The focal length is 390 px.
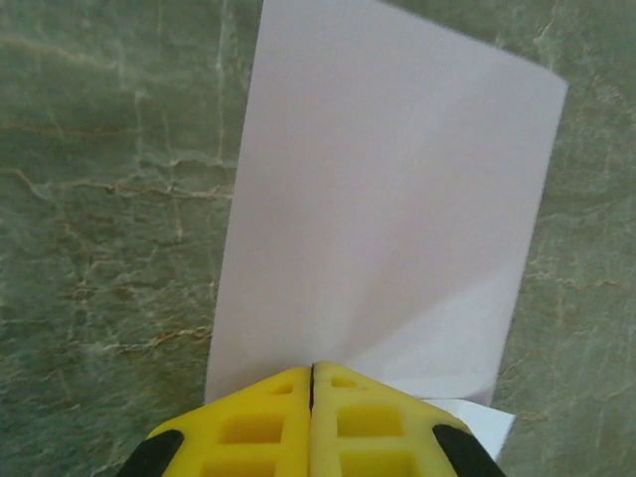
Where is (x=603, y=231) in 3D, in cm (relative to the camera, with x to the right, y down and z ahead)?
(11.4, -0.3, 15.2)

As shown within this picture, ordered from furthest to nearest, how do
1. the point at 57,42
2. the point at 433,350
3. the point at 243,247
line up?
the point at 433,350
the point at 243,247
the point at 57,42

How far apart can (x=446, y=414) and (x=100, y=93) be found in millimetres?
81

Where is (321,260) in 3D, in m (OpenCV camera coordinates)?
(0.002, 0.005, 0.093)

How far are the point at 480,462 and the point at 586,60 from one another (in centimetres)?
13.5

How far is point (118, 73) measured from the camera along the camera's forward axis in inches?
2.64

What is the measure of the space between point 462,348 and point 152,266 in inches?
3.79

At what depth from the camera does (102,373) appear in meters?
0.074

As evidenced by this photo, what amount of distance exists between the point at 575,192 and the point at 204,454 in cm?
14.5

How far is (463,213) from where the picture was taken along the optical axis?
113 millimetres

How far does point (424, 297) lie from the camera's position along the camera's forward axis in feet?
0.366

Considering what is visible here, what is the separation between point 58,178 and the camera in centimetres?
6.6

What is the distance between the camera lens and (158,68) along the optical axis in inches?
2.75

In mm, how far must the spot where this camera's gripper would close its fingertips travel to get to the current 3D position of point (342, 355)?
11

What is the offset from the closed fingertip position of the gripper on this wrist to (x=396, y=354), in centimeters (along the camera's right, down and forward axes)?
(2.2, -0.2, 1.6)

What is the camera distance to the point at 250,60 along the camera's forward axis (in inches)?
3.04

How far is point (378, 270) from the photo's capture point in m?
0.102

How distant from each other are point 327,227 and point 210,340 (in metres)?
0.036

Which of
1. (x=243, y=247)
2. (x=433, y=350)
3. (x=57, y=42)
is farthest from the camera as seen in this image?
(x=433, y=350)

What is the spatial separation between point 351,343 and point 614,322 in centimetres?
14.0

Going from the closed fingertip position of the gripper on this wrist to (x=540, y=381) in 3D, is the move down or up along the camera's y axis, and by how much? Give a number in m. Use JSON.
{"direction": "down", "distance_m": 0.020}

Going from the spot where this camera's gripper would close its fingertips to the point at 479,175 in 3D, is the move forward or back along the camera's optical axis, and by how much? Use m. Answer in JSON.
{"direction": "forward", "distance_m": 0.020}

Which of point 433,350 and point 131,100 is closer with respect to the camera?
point 131,100

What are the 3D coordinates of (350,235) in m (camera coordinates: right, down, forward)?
(0.009, -0.001, 0.096)

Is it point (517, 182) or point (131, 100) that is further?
point (517, 182)

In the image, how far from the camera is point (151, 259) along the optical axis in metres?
0.075
